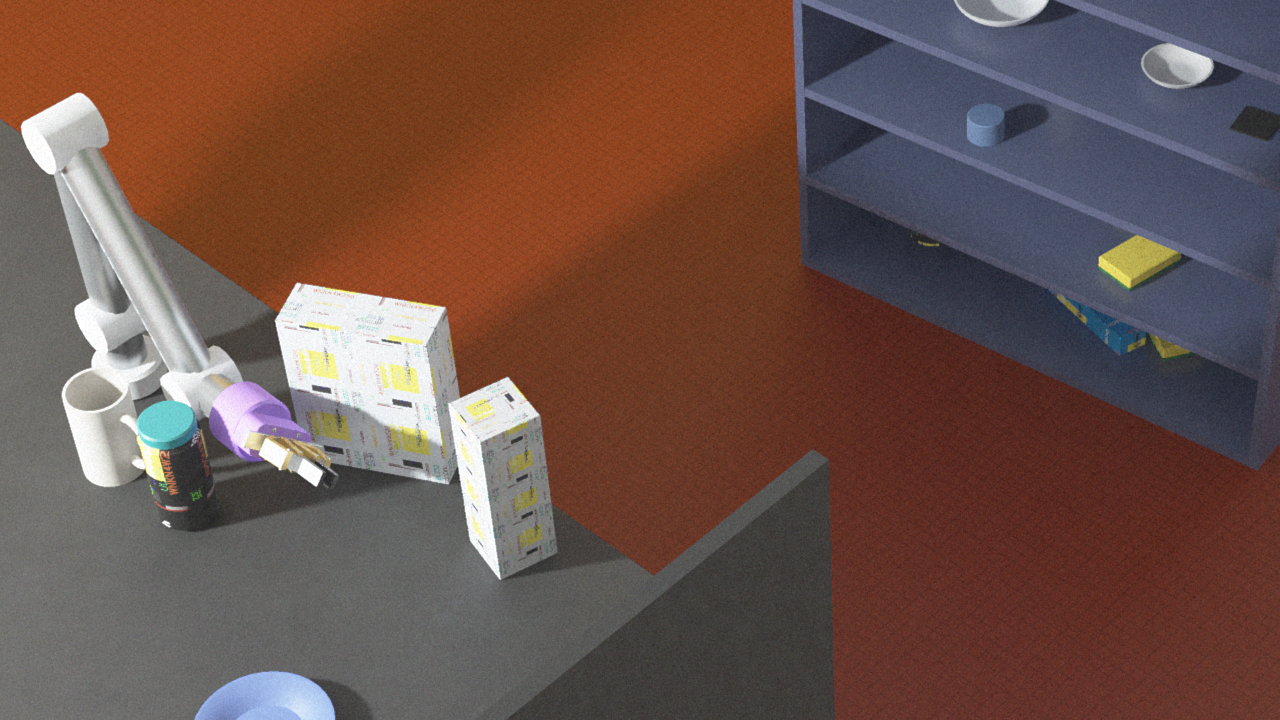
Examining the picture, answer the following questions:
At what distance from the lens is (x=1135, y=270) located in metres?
4.058

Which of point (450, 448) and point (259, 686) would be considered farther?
point (450, 448)

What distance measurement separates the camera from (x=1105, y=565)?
393.0 cm

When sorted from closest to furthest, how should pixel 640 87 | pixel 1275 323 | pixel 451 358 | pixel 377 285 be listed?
pixel 451 358 → pixel 1275 323 → pixel 377 285 → pixel 640 87

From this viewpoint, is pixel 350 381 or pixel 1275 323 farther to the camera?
pixel 1275 323

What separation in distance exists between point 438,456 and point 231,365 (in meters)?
0.244

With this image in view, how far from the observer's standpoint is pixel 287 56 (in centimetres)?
494.0

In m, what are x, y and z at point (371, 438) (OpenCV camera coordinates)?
(-0.287, 0.084, 2.917)

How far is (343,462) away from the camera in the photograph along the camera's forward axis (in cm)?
295.9

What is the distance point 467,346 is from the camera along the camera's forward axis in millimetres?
4352

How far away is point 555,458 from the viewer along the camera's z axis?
415.8 centimetres

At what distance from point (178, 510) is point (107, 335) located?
0.768 ft

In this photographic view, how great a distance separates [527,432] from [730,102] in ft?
6.984

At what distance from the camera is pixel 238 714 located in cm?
271.3

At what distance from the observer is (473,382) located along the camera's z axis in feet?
14.078

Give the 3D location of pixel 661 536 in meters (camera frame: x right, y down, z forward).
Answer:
(0.032, 0.261, 4.027)

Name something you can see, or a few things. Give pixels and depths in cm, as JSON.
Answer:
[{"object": "jar", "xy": [177, 465], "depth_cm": 283.3}, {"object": "box", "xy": [372, 380], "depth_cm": 285.2}]

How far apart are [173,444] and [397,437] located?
0.788 feet
